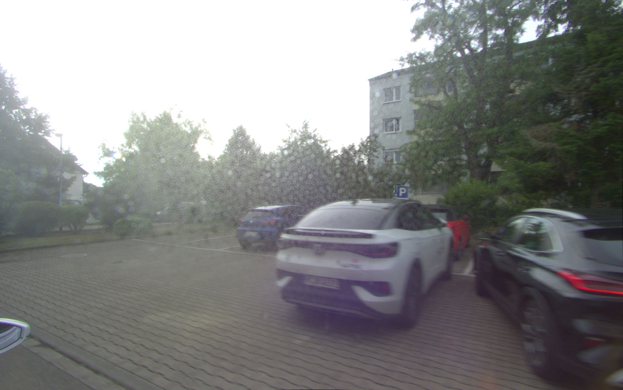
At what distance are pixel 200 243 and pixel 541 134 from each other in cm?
1247

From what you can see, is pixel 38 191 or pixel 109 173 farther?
pixel 38 191

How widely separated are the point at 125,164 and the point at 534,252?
54.0ft

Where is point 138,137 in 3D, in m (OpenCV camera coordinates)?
(-7.65, -2.70, 14.04)

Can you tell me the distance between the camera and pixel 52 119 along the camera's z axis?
915 inches

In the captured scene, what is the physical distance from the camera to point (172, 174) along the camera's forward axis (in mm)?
16888

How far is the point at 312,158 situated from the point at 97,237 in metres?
14.5

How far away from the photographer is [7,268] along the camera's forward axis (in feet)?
24.8

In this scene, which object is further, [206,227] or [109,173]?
[206,227]

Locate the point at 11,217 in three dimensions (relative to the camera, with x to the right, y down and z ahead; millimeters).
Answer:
(-10764, 564, 11399)

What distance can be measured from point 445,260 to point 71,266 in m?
8.98

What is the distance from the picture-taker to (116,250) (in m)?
10.7

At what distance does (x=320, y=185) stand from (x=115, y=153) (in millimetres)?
14750

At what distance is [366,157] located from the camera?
47.1 ft

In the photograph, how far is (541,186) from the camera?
1099 centimetres

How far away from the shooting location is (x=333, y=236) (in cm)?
378

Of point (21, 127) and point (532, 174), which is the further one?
point (21, 127)

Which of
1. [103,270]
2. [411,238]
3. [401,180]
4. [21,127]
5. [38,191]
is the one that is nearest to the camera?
[411,238]

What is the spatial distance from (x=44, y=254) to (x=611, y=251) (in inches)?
505

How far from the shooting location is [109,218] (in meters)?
15.9

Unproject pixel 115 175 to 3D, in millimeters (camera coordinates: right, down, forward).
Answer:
(-9503, -1152, 15386)

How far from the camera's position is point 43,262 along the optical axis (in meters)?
8.50

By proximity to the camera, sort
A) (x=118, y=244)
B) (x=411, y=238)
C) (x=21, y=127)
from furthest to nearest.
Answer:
(x=21, y=127)
(x=118, y=244)
(x=411, y=238)
